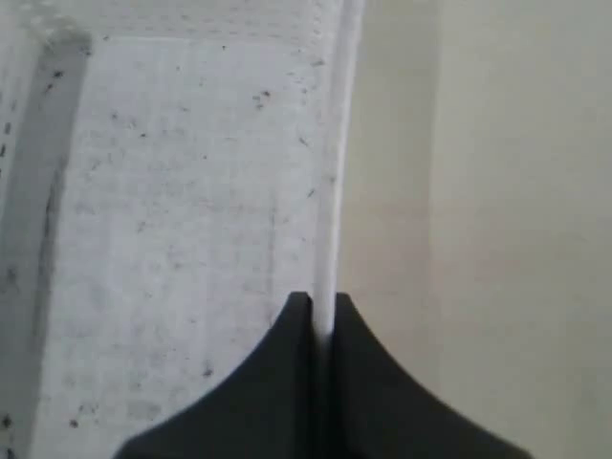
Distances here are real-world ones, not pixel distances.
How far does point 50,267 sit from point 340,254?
0.112 m

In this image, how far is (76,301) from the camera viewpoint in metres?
0.180

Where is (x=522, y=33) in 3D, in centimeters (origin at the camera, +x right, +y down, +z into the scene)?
(8.5, -7.0, 18.6)

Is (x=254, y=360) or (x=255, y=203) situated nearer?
(x=254, y=360)

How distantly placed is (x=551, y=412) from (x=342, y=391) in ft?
0.418

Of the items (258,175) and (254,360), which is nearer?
(254,360)

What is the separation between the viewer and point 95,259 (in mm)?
182

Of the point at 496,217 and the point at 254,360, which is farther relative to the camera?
the point at 496,217

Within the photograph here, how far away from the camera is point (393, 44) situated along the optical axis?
0.188 m

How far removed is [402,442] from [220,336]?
0.127m

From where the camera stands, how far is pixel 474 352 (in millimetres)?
167

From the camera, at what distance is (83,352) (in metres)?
0.177

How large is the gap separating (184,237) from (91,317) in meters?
0.045

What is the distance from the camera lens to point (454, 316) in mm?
169

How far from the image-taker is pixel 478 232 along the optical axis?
0.175 metres

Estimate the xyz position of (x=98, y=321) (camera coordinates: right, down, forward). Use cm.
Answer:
(-7.8, 4.2, 17.9)

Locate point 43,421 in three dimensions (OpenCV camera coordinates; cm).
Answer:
(-9.6, 7.7, 17.4)

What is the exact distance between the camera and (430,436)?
0.196 feet

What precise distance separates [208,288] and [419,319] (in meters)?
0.078

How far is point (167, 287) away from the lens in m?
0.179

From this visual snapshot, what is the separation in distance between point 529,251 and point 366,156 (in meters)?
0.068
